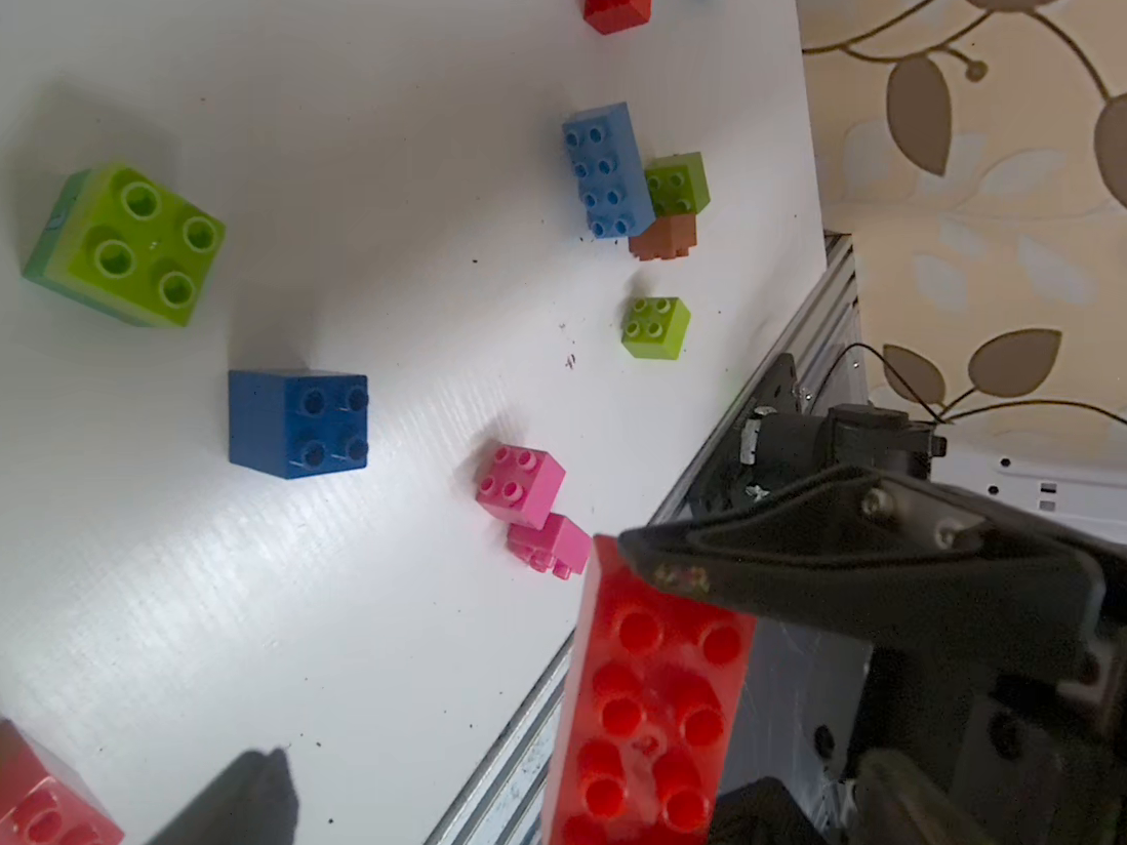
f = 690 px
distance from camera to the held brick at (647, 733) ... 139 mm
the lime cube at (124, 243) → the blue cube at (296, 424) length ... 70 mm
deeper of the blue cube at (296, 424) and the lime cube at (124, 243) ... The blue cube
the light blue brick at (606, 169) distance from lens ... 370 mm
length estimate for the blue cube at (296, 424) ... 48 mm
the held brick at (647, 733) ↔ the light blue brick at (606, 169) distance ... 292 mm
